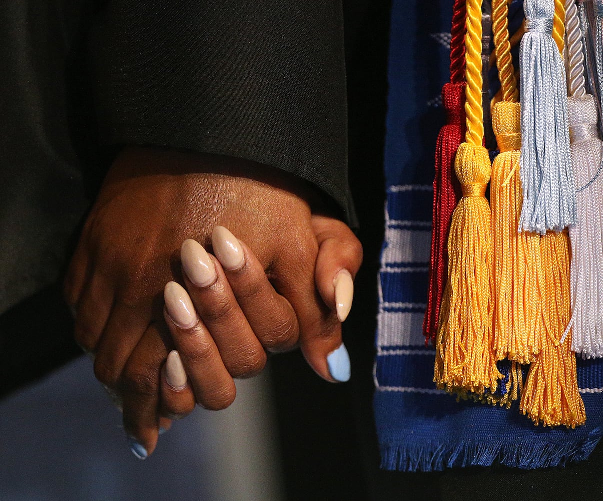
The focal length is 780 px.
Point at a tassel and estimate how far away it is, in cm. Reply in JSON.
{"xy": [443, 200], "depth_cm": 31.0}
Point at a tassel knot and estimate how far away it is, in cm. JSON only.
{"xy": [454, 102], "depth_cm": 30.8}
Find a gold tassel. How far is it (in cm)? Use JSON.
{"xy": [512, 248], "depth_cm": 29.2}
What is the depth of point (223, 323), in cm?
28.6
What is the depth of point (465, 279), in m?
0.293
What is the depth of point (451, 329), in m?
0.293
